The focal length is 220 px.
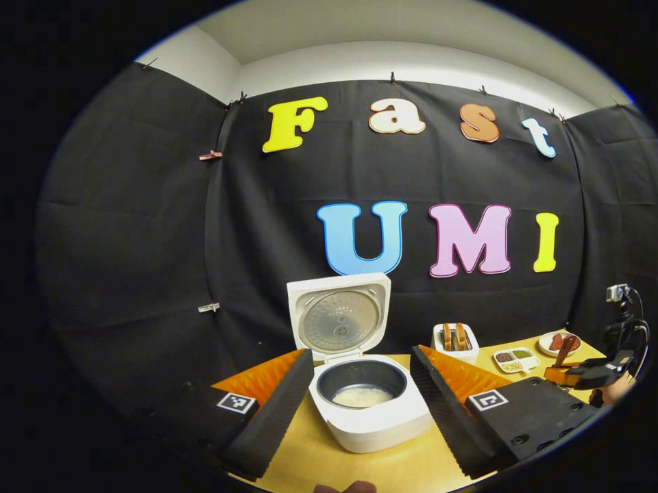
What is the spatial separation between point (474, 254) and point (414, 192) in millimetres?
350

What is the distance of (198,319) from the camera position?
29.12 inches

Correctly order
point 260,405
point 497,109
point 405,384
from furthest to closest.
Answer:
point 497,109
point 405,384
point 260,405

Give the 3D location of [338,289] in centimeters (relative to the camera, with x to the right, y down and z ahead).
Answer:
(1.8, 10.4, 45.1)

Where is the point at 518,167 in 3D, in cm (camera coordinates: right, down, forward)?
(78.7, -39.5, 61.1)

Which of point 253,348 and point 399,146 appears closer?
point 399,146

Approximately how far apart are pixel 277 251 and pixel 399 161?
0.609m

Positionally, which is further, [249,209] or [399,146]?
[249,209]

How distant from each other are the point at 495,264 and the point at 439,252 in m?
0.246

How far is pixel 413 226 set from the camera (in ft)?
2.430

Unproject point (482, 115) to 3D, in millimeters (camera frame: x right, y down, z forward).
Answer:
(658, -684, 631)

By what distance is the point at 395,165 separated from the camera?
2.438ft

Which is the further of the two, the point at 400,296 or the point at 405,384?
the point at 400,296

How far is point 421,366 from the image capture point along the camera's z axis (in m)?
0.108

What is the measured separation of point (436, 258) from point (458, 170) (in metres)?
0.401

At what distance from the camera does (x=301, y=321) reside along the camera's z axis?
1.460 feet

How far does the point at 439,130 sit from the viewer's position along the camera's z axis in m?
0.693

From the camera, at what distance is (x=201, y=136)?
751mm

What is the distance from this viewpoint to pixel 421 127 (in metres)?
0.710

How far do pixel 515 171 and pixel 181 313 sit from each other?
4.892 ft

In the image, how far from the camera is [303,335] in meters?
0.455

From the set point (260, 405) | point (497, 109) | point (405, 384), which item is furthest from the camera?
point (497, 109)

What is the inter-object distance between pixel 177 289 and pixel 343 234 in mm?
686
